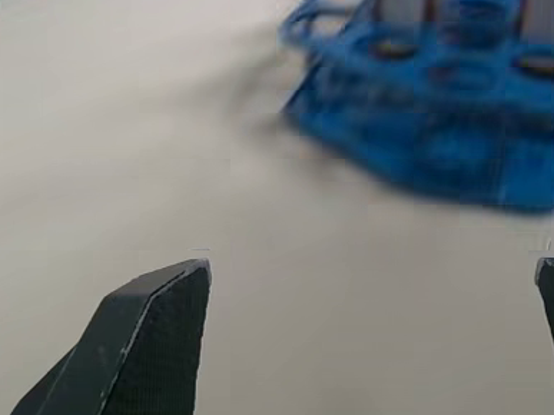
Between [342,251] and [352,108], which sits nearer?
[342,251]

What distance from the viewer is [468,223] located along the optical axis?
21.0cm

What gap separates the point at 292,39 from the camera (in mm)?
247

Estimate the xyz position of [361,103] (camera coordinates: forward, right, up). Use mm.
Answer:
(266, 40, 49)

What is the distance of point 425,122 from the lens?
0.796ft

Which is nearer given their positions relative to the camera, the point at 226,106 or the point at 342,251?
the point at 342,251

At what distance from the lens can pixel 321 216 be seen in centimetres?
21.8

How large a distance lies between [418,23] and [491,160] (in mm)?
69

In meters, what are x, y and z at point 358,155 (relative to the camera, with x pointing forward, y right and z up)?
(0.243, 0.035, 0.022)

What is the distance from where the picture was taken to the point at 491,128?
0.776 ft

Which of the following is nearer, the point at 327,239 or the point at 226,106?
the point at 327,239

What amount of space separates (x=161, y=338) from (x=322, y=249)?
129 millimetres

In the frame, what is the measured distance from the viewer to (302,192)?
232 mm

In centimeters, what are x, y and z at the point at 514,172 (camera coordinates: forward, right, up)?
(22.6, 9.8, 1.5)

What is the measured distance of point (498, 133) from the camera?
23.6 cm

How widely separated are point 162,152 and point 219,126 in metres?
0.031

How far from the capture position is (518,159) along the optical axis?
0.762ft

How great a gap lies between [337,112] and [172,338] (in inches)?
7.84

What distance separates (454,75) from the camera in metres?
0.214

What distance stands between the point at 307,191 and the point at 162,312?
15.6 centimetres

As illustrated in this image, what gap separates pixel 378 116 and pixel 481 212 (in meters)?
0.068
